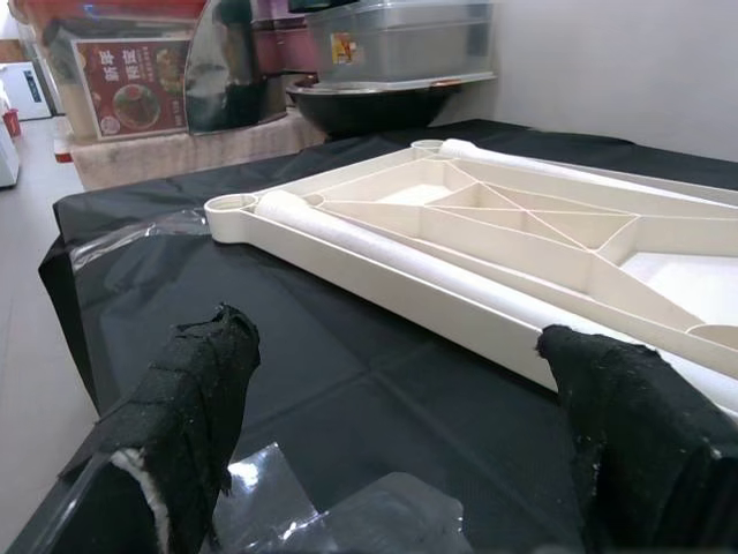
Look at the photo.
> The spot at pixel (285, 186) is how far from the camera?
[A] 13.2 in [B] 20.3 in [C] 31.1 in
[B]
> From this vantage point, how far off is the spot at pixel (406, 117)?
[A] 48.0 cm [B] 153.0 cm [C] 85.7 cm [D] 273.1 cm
[C]
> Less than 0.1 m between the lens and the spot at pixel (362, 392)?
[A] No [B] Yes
[A]
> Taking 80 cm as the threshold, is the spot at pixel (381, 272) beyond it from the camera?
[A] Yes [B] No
[B]
